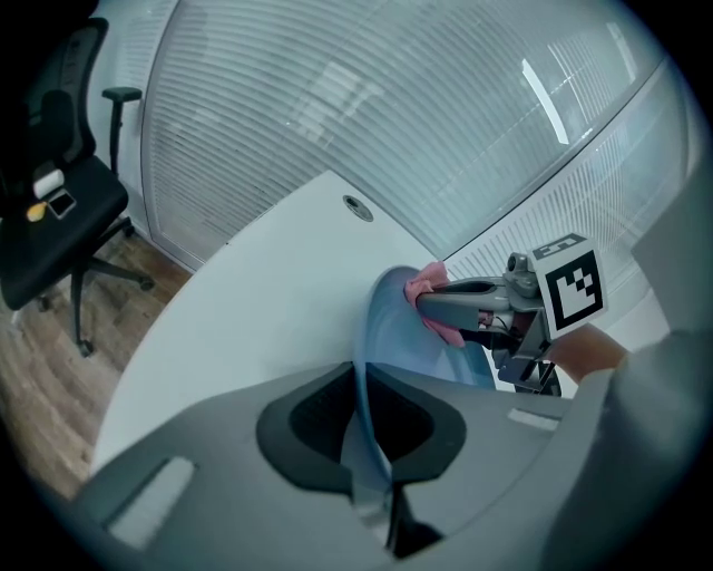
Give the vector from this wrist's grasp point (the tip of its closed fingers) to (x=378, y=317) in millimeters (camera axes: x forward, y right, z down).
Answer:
(46, 12, -21)

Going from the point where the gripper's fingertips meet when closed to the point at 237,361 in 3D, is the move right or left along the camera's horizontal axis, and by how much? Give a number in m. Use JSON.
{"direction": "left", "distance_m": 0.072}

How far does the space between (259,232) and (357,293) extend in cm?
10.5

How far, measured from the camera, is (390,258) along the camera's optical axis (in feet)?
0.842

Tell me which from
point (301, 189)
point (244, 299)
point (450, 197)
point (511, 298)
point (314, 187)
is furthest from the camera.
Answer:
point (450, 197)

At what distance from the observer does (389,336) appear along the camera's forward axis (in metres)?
0.156

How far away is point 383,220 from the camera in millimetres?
332

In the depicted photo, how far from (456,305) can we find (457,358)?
106 millimetres

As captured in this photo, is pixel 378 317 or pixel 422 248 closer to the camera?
pixel 378 317

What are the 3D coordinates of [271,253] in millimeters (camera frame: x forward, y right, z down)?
(124, -68, -24)

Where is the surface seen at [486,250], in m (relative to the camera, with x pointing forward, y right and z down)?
(0.428, 0.388, -0.099)

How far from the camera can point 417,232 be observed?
0.432 meters

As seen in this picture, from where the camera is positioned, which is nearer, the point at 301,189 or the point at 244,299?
the point at 244,299

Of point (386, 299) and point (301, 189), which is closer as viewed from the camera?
point (386, 299)

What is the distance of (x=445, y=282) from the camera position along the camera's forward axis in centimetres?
21.0

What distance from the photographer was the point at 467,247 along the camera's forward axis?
1.368ft

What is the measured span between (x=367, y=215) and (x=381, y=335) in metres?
0.217

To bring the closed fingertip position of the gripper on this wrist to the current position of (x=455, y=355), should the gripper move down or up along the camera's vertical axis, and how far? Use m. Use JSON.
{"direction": "down", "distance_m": 0.048}

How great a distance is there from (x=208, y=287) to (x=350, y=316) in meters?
0.108

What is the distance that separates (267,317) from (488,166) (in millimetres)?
496

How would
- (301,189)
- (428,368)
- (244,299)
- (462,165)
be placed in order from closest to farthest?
(244,299)
(428,368)
(301,189)
(462,165)

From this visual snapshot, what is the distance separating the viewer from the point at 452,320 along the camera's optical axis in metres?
0.163

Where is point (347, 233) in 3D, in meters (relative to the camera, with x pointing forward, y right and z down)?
(0.215, -0.013, -0.065)

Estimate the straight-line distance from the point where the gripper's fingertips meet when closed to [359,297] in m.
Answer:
0.069

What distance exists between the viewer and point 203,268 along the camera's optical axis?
8.3cm

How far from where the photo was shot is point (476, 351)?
21.4 cm

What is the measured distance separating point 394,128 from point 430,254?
0.310 meters
